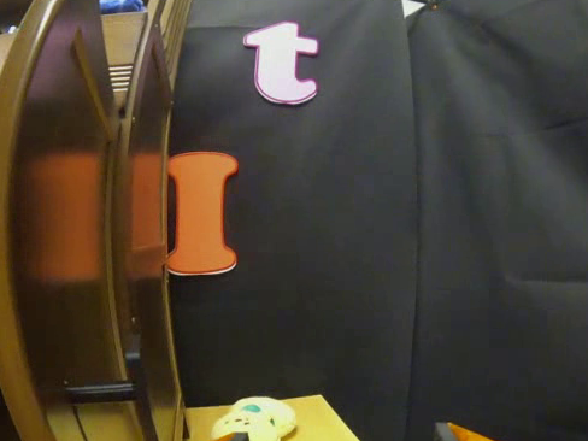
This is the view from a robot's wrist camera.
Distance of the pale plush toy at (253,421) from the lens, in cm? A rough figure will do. 70 centimetres.
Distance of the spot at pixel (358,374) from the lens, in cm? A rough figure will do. 104 centimetres.
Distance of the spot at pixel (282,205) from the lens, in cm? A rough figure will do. 102 centimetres.
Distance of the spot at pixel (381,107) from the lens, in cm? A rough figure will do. 108 centimetres.
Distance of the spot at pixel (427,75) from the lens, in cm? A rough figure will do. 108 centimetres.
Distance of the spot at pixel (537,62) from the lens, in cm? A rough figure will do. 73 centimetres.
